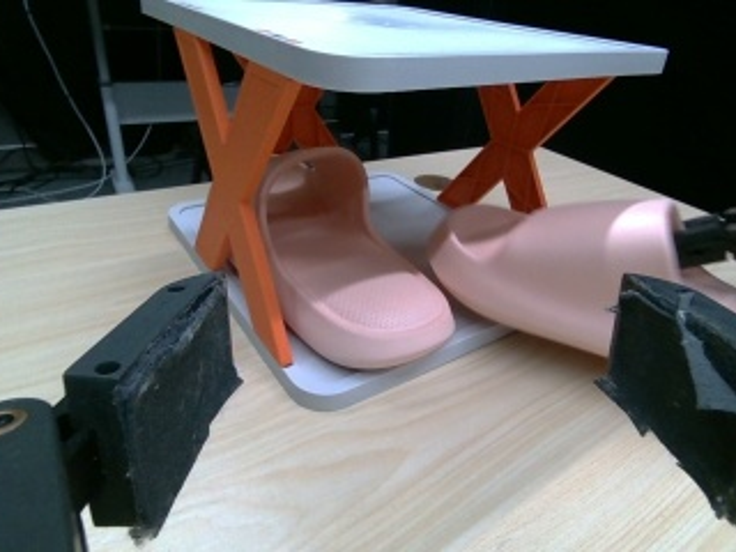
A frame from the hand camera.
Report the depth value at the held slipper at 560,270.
~266 mm
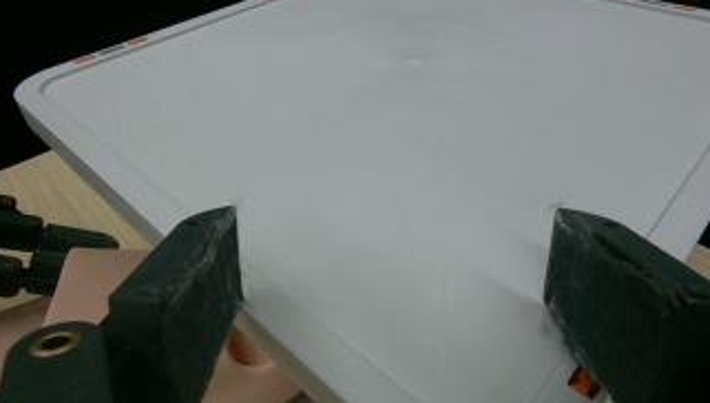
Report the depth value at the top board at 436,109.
~180 mm
